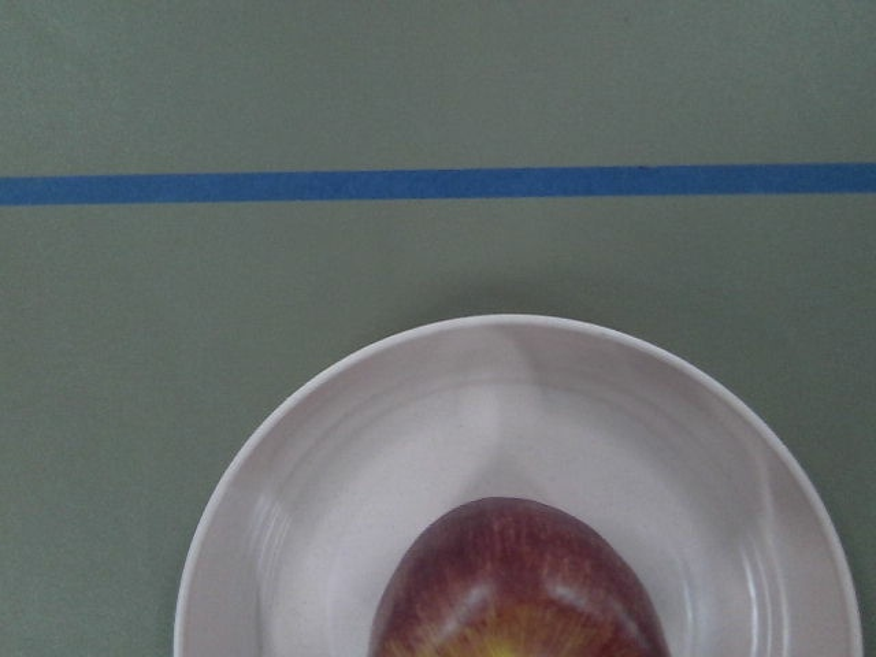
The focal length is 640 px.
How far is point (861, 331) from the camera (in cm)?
20.8
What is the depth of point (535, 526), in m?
0.157
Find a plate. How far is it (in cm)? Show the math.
Pixel: (572, 416)
Opposite edges: (218, 485), (810, 485)
Size in pixels = 810 - 218 = 592 px
Physical size ≈ 17.5 cm
Depth = focal length * physical size / size in pixels = 640 * 17.5 / 592 = 18.9 cm
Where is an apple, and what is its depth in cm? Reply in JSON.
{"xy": [507, 578], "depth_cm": 14.4}
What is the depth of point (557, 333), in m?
0.190
